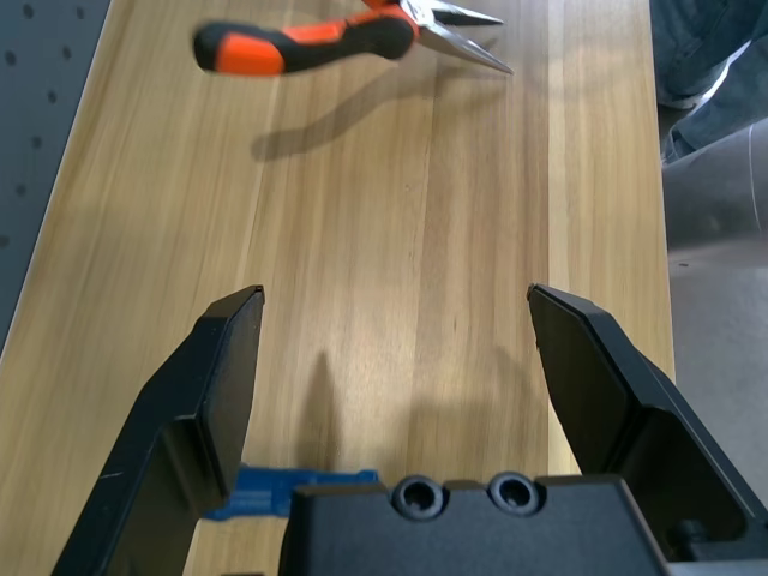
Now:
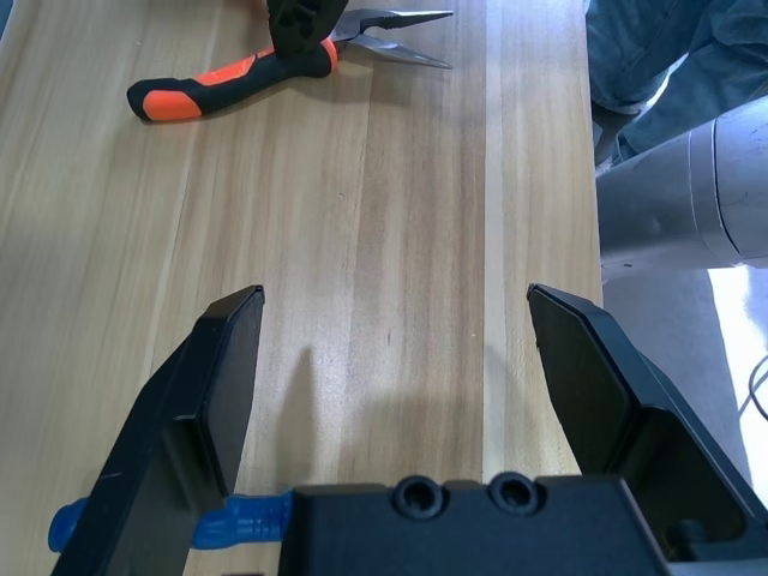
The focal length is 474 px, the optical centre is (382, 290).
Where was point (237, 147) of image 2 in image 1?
[307, 142]
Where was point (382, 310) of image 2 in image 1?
[448, 298]
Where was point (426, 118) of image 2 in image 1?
[489, 112]
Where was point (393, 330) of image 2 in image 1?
[458, 317]
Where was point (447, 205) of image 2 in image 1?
[511, 197]
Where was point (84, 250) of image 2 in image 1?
[168, 240]
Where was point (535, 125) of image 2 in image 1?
[599, 117]
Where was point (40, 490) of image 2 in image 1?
hidden
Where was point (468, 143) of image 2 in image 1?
[531, 136]
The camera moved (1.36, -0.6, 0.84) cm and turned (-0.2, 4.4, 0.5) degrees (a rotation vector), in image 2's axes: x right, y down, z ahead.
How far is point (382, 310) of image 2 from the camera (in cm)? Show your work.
Match in image 1: (448, 298)
Lens distortion: small
Without the rotation = (448, 298) rotated by (0.2, -4.4, -0.5) degrees = (411, 296)
Shift in x = 411 - 382 = 29 px
Pixels from centre = 411 - 382 = 29 px
Depth = (focal length · move right - pixels from centre · move ahead) / shift = (474 · 1.36 - 29 · 0.84) / 29 = (644.64 - 24.36) / 29 = 620.28 / 29 = 21.4 cm
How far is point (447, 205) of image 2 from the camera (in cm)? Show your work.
Match in image 1: (511, 197)
Lens distortion: small
Without the rotation = (511, 197) rotated by (0.2, -4.4, -0.5) degrees = (472, 196)
Shift in x = 472 - 447 = 25 px
Pixels from centre = 472 - 382 = 90 px
Depth = (focal length · move right - pixels from centre · move ahead) / shift = (474 · 1.36 - 90 · 0.84) / 25 = (644.64 - 75.6) / 25 = 569.04 / 25 = 22.8 cm
